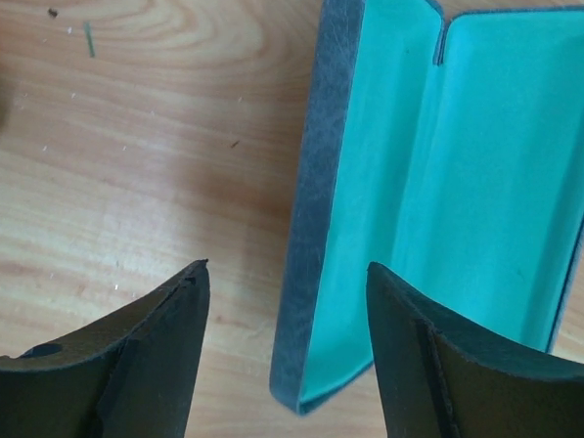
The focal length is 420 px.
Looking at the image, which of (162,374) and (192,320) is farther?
(192,320)

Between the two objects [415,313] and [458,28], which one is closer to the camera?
[415,313]

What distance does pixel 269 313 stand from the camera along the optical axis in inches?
8.10

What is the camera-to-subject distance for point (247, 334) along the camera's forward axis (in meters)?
0.21

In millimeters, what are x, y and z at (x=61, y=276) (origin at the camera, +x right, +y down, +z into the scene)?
(-104, 26, 189)

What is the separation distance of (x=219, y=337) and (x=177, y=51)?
0.13m

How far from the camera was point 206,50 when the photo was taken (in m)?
0.17

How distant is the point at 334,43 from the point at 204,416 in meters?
0.19

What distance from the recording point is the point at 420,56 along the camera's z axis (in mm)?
165

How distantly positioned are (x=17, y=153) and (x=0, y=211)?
26mm

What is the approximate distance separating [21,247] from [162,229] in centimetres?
6.2

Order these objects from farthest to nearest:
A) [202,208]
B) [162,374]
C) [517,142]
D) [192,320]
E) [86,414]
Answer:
[202,208], [517,142], [192,320], [162,374], [86,414]

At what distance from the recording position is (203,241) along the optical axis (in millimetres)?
193

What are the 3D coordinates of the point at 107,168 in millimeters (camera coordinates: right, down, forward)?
(-79, -22, 181)

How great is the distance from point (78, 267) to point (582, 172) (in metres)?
0.21

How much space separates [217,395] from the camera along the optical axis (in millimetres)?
212

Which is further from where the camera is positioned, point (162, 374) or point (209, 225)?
point (209, 225)

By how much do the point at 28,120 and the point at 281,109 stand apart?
0.344 ft

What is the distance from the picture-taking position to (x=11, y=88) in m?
0.17

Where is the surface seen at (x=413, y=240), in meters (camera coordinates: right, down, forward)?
(0.053, 0.010, 0.184)

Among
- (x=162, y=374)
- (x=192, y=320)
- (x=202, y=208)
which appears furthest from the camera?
(x=202, y=208)

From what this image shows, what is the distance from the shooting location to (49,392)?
0.160 feet

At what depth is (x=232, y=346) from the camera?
20.7 centimetres
